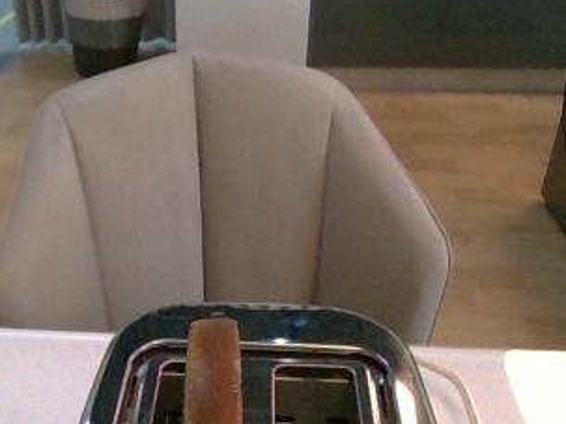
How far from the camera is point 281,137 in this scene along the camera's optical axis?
34.22 inches

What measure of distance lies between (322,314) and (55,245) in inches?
18.57

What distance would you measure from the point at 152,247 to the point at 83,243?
0.272 feet

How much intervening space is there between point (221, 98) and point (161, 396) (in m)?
0.57

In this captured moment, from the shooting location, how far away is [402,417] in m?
0.33

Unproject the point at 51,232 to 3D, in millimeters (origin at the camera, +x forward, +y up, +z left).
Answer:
(779, -21, 249)

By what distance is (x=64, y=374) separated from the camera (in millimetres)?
639

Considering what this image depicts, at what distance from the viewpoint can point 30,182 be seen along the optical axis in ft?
2.58

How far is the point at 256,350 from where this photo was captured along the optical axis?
0.36 m

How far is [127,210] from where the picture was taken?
0.84 m

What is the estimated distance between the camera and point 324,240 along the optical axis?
2.921 feet

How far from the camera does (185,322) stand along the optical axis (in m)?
0.38

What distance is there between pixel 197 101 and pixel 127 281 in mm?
221

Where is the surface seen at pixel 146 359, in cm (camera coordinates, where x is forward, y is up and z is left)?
(35.6, -7.2, 6.7)

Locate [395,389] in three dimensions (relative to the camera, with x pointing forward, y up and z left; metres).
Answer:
(0.345, -0.082, -0.051)

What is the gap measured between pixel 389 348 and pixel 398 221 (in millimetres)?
480

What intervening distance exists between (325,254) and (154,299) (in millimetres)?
210

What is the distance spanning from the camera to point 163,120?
85.0cm
